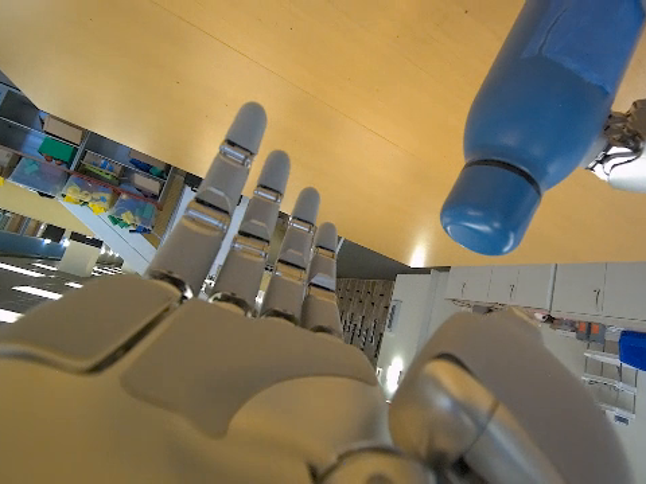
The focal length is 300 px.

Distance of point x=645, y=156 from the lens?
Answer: I'd say 0.206 metres.
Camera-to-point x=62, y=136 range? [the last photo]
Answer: Estimated at 4.211 metres.
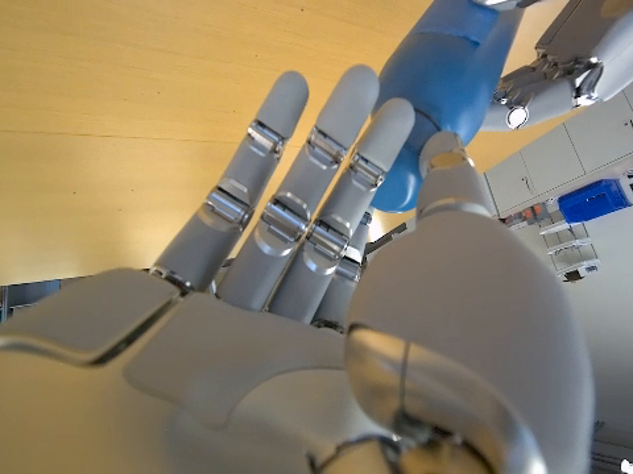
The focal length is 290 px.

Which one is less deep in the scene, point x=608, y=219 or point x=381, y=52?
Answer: Should be point x=381, y=52.
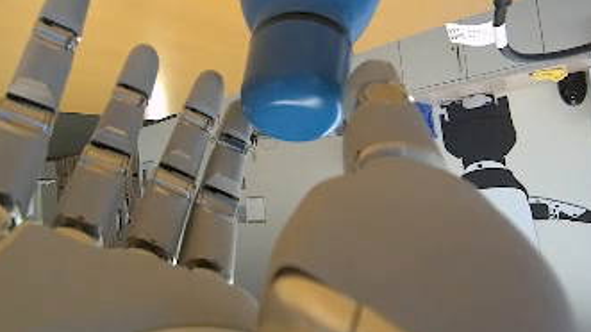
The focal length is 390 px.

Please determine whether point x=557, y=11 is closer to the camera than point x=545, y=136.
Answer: Yes
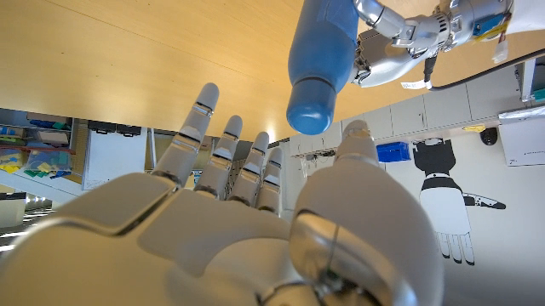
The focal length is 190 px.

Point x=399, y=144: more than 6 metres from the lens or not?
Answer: No
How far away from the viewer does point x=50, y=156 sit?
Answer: Close to 3.705 metres.
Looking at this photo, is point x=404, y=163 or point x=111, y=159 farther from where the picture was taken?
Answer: Point x=111, y=159 is the farther one.
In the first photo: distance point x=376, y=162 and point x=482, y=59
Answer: ~0.375 metres
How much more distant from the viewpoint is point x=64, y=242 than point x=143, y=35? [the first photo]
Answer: by 4.554 metres
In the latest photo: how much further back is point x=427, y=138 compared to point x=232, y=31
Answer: It's 2.409 metres farther away.
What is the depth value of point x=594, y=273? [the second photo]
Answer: The camera is 2.992 metres from point x=594, y=273.
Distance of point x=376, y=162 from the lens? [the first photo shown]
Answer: I'd say 0.824 metres.
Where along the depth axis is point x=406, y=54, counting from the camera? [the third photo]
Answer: The camera is 3.325 metres from point x=406, y=54.
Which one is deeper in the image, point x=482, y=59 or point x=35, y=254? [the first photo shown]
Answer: Probably point x=35, y=254.
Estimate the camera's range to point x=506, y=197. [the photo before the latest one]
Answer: The depth is 3.616 metres.
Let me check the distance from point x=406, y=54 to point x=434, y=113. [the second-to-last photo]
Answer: Roughly 0.639 metres in a straight line.
